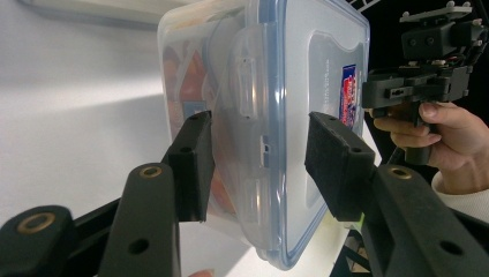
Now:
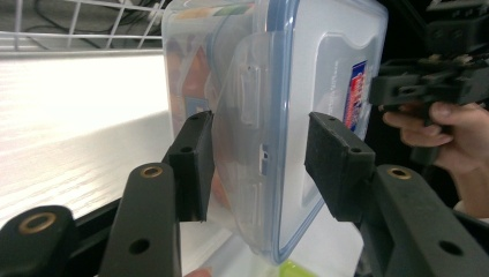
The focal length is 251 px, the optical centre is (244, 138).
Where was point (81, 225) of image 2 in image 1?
on the gripper
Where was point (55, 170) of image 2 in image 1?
out of view
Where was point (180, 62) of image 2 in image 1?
moved
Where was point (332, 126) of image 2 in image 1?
on the gripper
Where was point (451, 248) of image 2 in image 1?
on the gripper
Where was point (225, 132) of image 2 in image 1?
moved
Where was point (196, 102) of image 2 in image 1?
moved
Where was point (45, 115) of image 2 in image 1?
out of view
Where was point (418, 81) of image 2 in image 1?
moved
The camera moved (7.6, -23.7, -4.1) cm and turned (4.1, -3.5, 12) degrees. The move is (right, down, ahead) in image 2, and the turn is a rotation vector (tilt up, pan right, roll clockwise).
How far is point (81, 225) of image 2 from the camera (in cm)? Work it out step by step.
In image 1: it moves with the camera, so can't triangulate
Depth by eye ≈ 6.5 cm
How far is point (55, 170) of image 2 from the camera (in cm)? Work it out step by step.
In image 1: out of view, so can't triangulate
Depth by eye ≈ 28.1 cm
